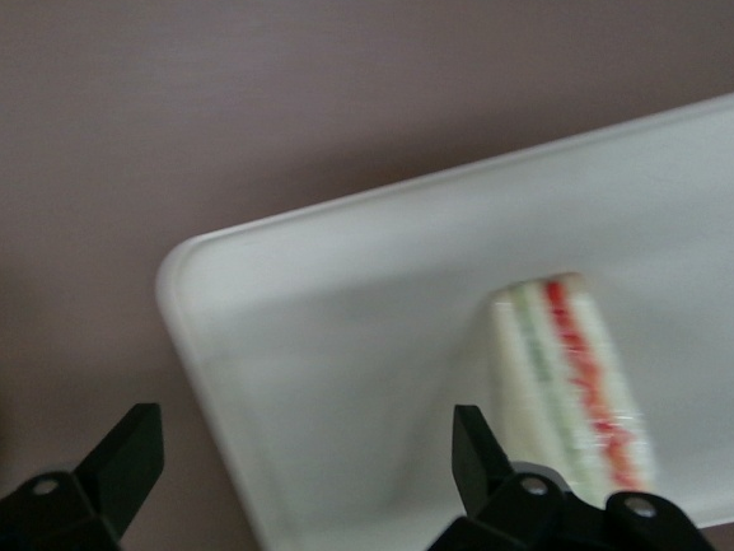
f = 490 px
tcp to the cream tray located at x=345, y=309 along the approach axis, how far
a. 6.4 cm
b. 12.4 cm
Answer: b
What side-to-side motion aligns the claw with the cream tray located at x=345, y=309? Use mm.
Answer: 11 mm to the right
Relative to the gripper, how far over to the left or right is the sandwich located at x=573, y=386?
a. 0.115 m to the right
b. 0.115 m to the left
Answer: a
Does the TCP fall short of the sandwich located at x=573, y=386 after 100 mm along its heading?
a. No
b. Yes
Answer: a
